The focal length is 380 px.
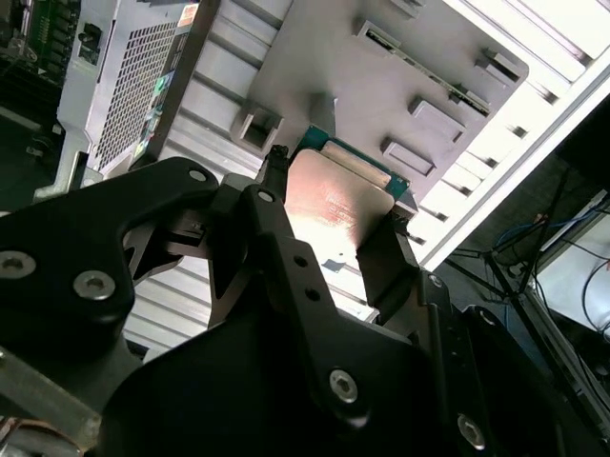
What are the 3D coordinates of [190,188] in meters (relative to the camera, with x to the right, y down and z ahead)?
(-0.030, -0.010, 0.099)

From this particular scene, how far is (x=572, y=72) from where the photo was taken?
13.76 inches

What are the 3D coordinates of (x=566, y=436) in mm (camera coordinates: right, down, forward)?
(56, 45, 79)

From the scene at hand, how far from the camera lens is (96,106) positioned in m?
0.220

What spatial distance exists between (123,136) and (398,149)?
0.832 ft

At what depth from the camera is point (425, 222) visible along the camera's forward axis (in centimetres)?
44.5

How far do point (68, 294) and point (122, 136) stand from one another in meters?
0.274

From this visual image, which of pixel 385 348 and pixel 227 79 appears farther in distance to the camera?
pixel 227 79

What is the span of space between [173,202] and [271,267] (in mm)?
31

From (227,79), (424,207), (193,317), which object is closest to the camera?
(227,79)

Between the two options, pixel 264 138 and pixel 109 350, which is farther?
pixel 264 138

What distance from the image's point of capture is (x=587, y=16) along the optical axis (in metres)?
0.325

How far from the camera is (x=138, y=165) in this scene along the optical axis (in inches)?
14.85

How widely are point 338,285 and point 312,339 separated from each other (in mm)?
441

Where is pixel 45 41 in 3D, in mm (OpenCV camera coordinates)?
(-231, -166, 334)

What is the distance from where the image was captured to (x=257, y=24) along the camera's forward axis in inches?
13.37

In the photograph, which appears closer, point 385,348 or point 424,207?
point 385,348

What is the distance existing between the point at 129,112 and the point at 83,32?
94mm

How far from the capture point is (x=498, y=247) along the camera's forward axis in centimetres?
131.8

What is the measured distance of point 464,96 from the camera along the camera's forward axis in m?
0.337

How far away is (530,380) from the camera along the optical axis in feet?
0.302

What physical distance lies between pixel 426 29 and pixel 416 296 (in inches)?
11.95

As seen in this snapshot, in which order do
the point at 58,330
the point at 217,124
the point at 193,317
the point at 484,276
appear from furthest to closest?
the point at 484,276, the point at 193,317, the point at 217,124, the point at 58,330
